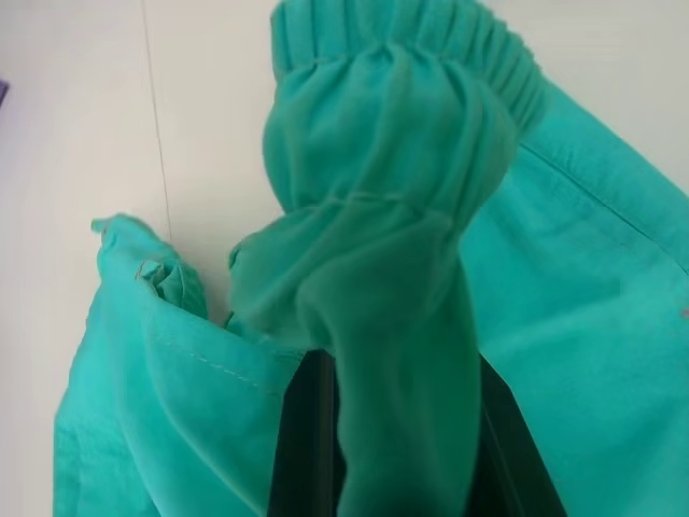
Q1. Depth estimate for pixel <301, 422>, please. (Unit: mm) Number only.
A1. 66

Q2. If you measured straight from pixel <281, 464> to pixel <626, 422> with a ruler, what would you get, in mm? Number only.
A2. 107

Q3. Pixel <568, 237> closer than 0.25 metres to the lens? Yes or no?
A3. yes

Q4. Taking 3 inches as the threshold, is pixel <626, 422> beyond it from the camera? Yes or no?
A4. yes

